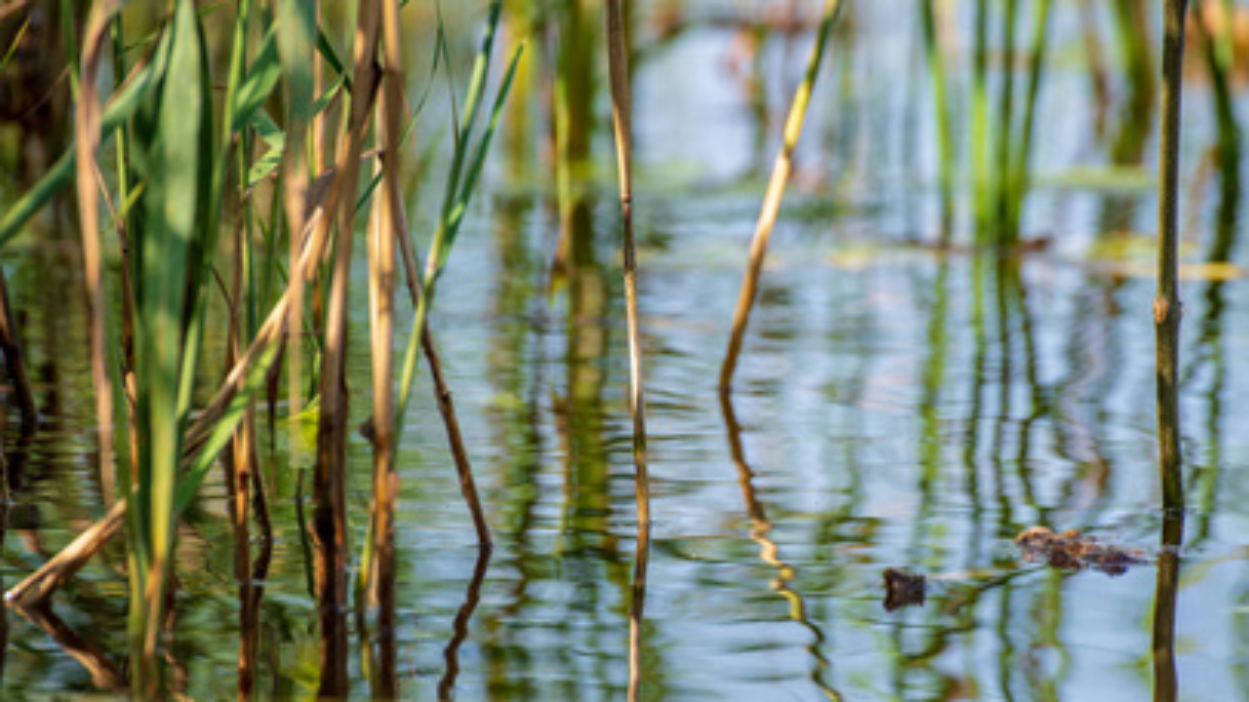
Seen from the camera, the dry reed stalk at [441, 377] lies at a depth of 1.55 metres.
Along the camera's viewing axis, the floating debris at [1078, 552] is 1.61 metres out.
